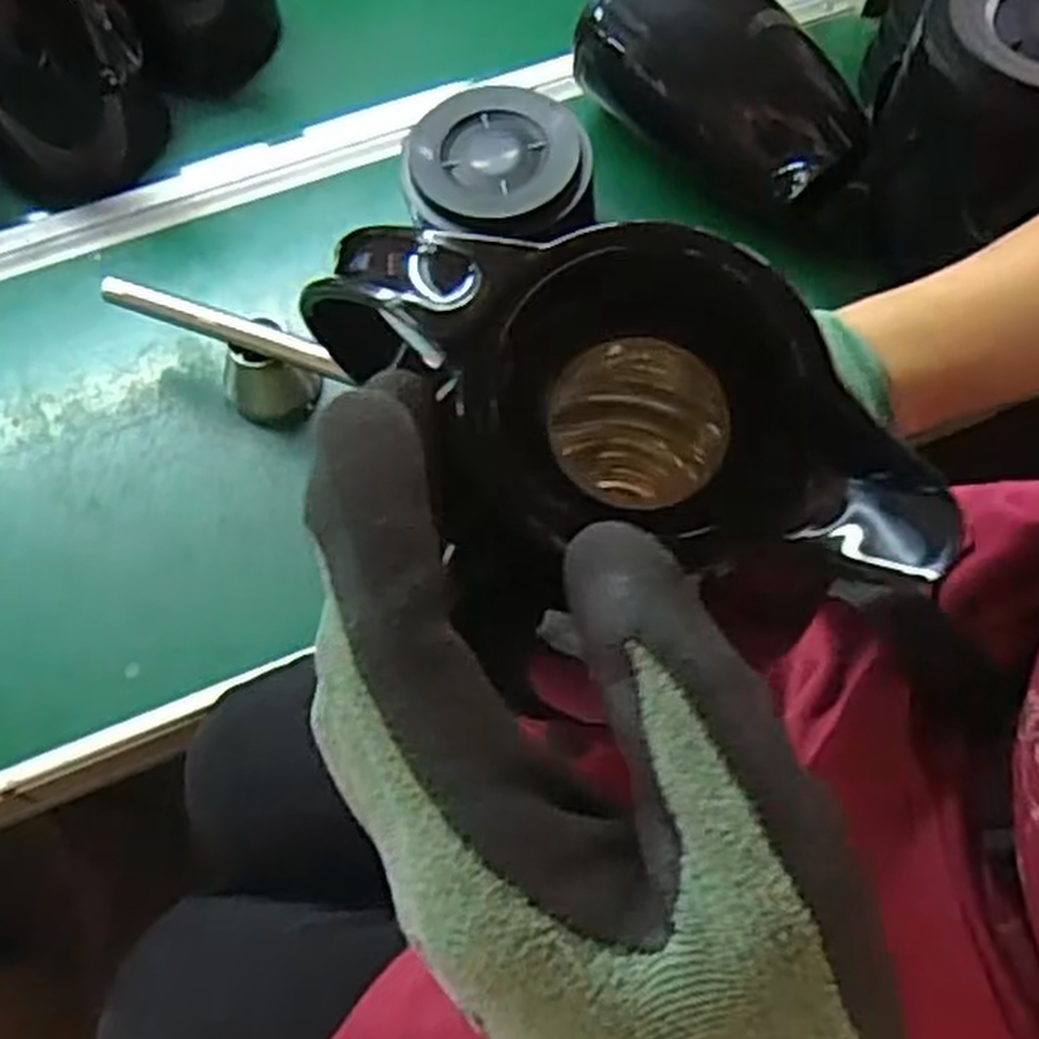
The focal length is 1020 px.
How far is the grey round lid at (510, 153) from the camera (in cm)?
65.6
